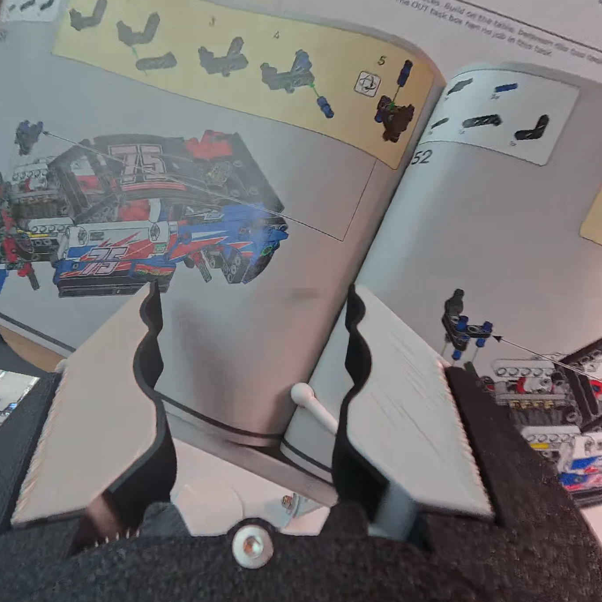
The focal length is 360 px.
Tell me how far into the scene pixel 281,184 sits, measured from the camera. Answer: The estimated depth of pixel 281,184 from the camera is 16.0 cm.
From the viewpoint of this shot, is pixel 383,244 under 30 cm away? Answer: Yes.
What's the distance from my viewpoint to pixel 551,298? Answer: In camera coordinates, pixel 551,298 has a depth of 16.4 cm.
